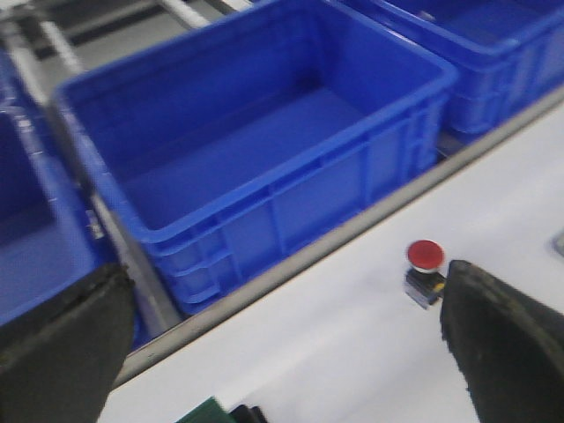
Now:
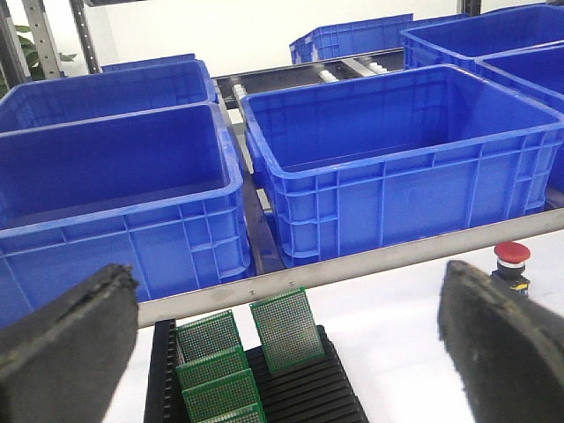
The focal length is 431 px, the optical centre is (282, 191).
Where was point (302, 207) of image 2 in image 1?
[183, 256]
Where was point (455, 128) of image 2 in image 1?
[326, 65]
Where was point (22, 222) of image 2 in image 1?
out of view
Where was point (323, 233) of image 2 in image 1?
[217, 266]
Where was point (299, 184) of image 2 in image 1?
[172, 241]
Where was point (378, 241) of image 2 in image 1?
[280, 251]
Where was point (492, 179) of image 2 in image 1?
[384, 152]
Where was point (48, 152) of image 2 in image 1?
out of view
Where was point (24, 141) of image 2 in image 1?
out of view
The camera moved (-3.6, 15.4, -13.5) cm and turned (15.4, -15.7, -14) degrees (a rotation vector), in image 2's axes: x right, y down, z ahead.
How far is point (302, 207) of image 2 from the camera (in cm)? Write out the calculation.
In image 1: (183, 256)
Lens distortion: small
With the camera's turn undone = (183, 256) rotated by (-15.4, 15.7, 14) degrees = (272, 365)
Parallax in y = 365 − 207 = 158 px
Pixels from centre = 365 − 191 = 174 px
Depth = (focal length × move down − pixels from centre × move ahead) ÷ parallax = (431 × 15.4 − 174 × (-13.5)) ÷ 158 = (6637.4 − (-2349)) ÷ 158 = 8986.4 ÷ 158 = 56.9 cm
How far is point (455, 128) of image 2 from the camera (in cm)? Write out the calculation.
In image 1: (326, 65)
Lens distortion: small
With the camera's turn undone = (326, 65) rotated by (-15.4, 15.7, 14) degrees = (464, 209)
Parallax in y = 209 − 128 = 81 px
Pixels from centre = 209 − 191 = 18 px
Depth = (focal length × move down − pixels from centre × move ahead) ÷ parallax = (431 × 15.4 − 18 × (-13.5)) ÷ 81 = (6637.4 − (-243)) ÷ 81 = 6880.4 ÷ 81 = 84.9 cm
